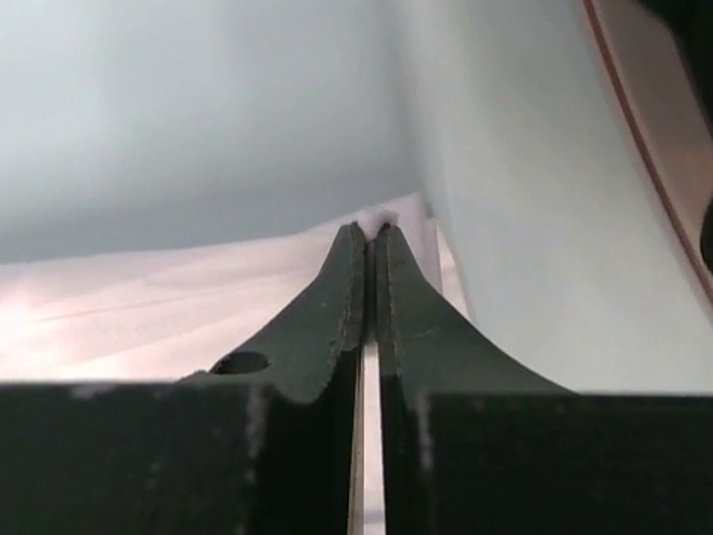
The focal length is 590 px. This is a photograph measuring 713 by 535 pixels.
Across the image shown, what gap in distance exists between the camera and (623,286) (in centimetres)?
22.7

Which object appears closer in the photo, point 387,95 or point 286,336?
point 286,336

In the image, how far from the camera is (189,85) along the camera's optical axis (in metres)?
0.26

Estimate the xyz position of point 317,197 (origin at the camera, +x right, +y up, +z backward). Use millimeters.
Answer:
(-16, 31, -249)

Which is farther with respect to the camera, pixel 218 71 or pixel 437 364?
pixel 218 71

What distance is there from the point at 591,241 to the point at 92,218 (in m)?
0.22

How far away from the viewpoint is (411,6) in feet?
0.78

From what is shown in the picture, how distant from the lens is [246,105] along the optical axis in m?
0.25

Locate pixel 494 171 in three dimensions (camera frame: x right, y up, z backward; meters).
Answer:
(0.057, 0.040, -0.234)

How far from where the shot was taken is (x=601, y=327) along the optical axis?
0.753ft

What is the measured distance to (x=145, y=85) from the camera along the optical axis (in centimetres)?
26.2

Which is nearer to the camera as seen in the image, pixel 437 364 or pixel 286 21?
pixel 437 364

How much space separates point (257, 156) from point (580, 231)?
13.9cm

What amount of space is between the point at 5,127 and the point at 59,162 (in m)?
0.03

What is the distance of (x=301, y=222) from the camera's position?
9.87 inches

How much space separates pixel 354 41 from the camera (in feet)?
0.80

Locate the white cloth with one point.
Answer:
(108, 299)

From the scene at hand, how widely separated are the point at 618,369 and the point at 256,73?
196 mm
